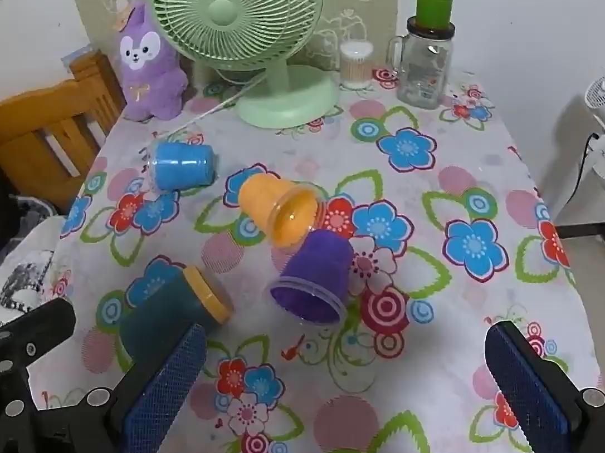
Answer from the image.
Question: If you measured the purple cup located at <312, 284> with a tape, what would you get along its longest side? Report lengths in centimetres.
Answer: 9.4 cm

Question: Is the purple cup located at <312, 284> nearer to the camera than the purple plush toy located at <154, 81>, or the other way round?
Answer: the purple cup

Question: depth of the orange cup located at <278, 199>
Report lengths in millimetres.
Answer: 337 mm

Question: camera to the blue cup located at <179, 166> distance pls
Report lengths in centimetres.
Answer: 40.2 cm

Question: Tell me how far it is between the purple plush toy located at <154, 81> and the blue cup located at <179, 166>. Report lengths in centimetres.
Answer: 21.8 cm

